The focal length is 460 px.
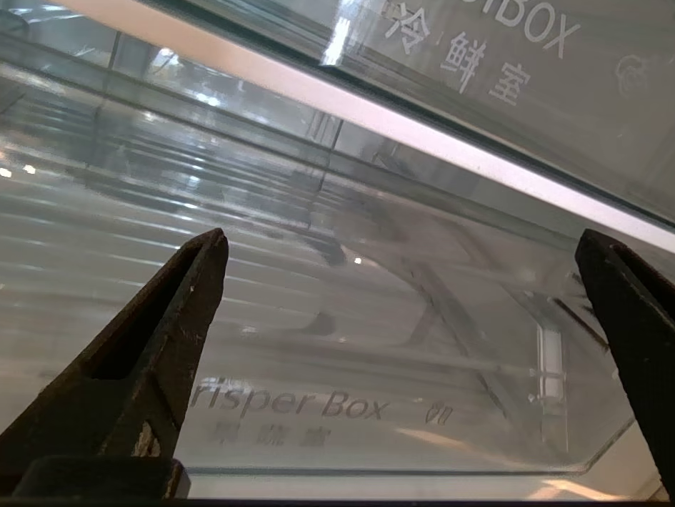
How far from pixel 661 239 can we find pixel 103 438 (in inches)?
8.99

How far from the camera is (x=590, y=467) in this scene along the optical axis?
0.947ft

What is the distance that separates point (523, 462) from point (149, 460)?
0.27 metres

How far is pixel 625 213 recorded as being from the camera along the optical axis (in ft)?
0.61

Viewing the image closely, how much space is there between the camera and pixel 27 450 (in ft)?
0.21

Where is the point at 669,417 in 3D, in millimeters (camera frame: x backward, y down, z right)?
(-79, 30, 61)

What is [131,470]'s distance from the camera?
2.35 inches

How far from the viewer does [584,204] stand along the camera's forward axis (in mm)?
177

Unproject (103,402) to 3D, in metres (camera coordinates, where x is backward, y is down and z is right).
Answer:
(-0.072, 0.023, -0.036)

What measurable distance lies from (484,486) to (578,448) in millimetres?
76

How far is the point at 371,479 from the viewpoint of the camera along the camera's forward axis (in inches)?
8.70

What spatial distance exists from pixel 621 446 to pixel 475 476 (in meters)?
0.11

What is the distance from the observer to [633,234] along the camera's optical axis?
19.6 cm

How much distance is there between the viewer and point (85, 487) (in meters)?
0.06

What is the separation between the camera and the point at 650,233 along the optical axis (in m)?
0.20

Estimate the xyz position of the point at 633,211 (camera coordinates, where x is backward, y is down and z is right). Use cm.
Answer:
(-19.1, -1.8, 12.9)
